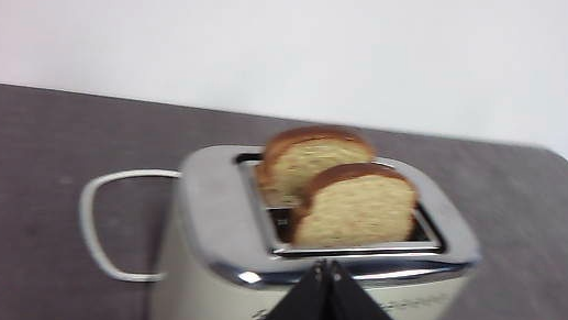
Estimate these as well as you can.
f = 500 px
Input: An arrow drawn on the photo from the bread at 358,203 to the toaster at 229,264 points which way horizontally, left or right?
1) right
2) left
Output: 2
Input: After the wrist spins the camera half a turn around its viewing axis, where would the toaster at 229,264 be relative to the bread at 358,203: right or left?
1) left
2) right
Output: 2
